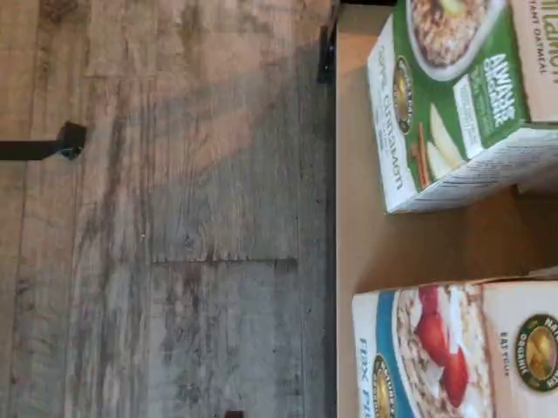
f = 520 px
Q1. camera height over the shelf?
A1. 39.7cm.

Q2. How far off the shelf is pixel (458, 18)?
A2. 16.9cm.

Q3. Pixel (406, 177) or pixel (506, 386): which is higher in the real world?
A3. Pixel (506, 386).

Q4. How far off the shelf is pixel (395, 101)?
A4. 7.1cm.

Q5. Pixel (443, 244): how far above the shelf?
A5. 0.0cm.

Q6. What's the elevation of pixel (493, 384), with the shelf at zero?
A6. 20.0cm.

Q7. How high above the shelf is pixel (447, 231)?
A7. 0.0cm.

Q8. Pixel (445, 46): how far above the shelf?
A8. 15.3cm.

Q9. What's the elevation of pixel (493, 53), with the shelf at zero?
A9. 19.3cm.

